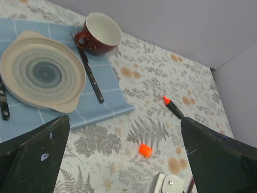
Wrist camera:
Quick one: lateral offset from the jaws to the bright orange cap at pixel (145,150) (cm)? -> From here, 4.9 centimeters to the right.
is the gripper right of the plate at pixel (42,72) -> yep
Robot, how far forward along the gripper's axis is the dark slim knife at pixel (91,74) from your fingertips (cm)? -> Approximately 30.1 centimeters.
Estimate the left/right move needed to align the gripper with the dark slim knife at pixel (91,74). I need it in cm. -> For the dark slim knife at pixel (91,74): 9.6 centimeters to the left.
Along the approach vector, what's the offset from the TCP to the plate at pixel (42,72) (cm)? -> Approx. 24.7 centimeters.
